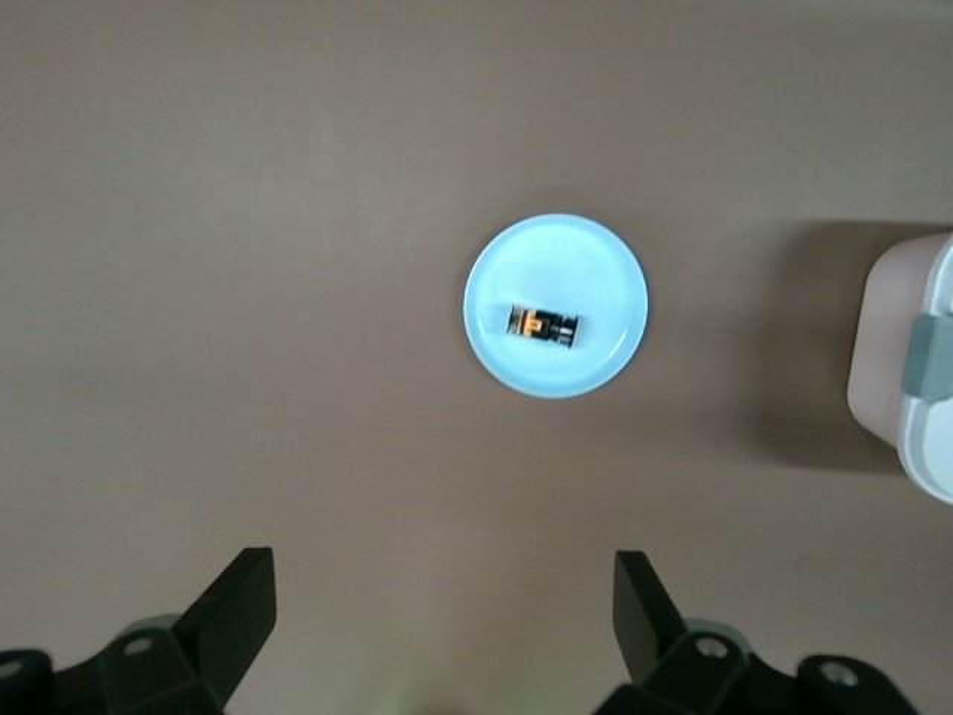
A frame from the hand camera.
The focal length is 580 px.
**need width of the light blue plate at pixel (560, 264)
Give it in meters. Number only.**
0.187

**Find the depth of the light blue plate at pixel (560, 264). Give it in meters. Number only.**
0.592

